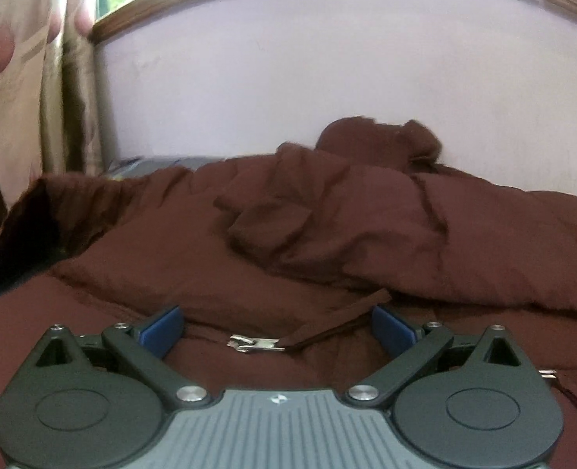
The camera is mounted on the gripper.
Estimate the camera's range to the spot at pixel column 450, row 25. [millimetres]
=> 333 millimetres
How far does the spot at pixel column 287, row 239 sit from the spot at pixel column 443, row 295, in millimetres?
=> 104 millimetres
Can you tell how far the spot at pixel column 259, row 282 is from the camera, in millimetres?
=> 170 millimetres
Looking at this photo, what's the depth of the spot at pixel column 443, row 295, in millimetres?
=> 148 millimetres
